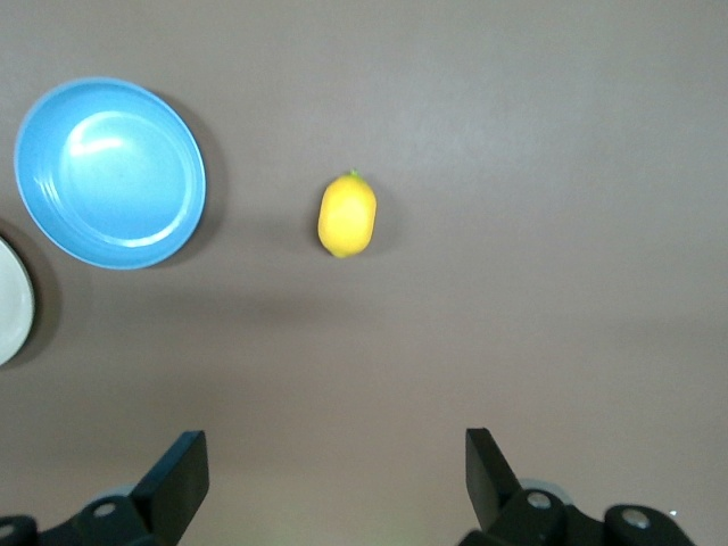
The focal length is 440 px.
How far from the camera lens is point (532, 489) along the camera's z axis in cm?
11.0

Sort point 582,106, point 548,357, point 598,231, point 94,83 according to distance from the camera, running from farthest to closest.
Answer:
point 548,357
point 598,231
point 582,106
point 94,83

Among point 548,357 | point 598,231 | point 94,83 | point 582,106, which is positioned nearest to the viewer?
point 94,83

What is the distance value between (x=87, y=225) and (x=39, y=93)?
14.6cm

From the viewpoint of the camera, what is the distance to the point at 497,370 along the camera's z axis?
0.552 metres

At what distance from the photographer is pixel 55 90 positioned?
46.4 cm

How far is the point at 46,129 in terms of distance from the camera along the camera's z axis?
0.459 m

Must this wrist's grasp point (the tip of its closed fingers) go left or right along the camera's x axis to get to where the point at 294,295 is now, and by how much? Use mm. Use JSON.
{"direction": "left", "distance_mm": 75}

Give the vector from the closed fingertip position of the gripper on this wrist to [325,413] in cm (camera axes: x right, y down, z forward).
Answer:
(-4.1, 11.7, 39.7)

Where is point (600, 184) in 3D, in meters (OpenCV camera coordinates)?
(0.268, -0.103, 0.502)

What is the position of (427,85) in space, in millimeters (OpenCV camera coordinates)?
(66, -204, 474)

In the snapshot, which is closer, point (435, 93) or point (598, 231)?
point (435, 93)

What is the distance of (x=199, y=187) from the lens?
474 millimetres

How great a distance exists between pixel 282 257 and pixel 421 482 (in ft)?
1.157

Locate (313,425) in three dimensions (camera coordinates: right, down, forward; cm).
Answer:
(-6.8, 19.4, 56.4)

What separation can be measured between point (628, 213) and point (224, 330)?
49.8 cm

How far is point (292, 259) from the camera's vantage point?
51.4 centimetres

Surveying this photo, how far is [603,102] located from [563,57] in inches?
2.65

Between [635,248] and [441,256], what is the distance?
0.761ft

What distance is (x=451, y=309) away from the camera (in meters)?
0.533

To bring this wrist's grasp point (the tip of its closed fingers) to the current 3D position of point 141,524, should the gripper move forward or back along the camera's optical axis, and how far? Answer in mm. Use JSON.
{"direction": "back", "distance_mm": 67}

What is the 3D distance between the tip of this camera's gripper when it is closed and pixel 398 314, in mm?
372

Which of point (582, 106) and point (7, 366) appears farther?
point (7, 366)

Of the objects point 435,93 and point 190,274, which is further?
point 190,274

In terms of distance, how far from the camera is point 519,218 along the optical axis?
0.509m

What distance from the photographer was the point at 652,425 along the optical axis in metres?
0.576

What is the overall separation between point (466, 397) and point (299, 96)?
16.22 inches
